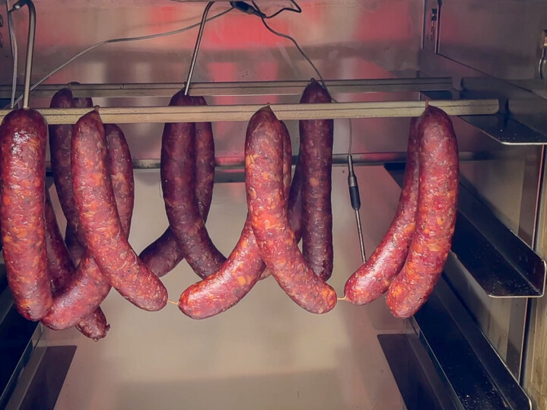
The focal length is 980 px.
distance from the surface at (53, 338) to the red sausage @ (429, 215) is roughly 49 cm
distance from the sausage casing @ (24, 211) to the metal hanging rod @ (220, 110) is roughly 16 cm
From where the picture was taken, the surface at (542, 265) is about 70 cm away.
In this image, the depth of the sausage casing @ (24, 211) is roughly 69 cm.
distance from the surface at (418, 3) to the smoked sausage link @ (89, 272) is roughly 42 cm
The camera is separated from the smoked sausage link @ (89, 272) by 76 cm.
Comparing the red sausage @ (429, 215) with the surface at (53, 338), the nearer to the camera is the red sausage @ (429, 215).
